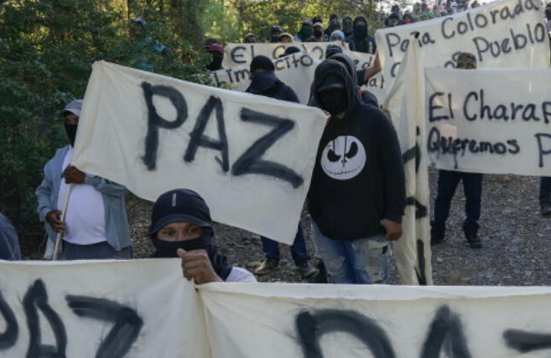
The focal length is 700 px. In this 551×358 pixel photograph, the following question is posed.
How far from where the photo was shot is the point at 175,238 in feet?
9.22

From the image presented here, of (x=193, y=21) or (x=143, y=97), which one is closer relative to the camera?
(x=143, y=97)

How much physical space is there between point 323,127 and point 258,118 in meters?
0.52

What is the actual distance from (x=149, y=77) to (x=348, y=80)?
143 centimetres

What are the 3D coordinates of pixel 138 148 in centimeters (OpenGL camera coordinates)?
(-91, 20, -494)

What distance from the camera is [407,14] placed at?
2590 cm

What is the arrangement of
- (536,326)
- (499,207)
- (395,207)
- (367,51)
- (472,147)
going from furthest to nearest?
(367,51), (499,207), (472,147), (395,207), (536,326)

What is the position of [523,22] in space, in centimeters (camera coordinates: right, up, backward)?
(314, 199, -879)

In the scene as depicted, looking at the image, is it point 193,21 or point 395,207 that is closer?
point 395,207

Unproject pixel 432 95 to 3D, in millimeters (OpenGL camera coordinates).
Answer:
(1647, 873, -7318)

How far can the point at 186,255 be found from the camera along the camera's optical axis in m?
2.63

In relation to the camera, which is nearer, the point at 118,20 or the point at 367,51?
the point at 118,20

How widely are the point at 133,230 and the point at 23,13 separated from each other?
111 inches

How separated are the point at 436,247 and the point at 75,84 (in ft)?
13.4

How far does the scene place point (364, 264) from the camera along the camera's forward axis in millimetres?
4518

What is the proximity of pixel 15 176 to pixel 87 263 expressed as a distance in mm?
4687

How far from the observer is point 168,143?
195 inches

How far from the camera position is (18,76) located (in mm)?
7144

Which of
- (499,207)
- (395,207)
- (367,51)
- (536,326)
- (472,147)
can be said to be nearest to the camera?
(536,326)

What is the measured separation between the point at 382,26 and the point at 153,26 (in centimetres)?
1914

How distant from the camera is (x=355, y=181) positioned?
4.43 metres

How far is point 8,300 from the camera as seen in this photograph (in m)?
3.19

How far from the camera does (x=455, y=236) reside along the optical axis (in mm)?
7693
